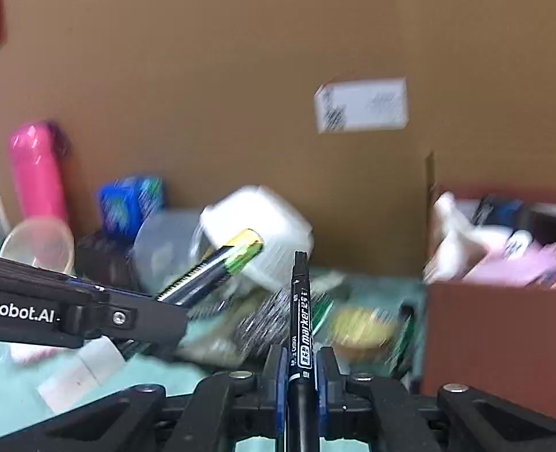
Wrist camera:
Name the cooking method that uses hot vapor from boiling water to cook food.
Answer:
Steaming
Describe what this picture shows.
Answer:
A black robotic gripper is in front of a cluttered surface with a marker upright between its jaws, a pink bottle, a white cup and other items, with brown cardboard behind them.
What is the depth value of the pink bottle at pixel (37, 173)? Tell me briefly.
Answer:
The pink bottle at pixel (37, 173) sits about 502mm away.
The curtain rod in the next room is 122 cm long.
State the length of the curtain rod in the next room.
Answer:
122 cm
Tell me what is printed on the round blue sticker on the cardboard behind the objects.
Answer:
The sticker is white and rectangular.
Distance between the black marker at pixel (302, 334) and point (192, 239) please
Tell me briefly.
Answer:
They're about 279mm apart.
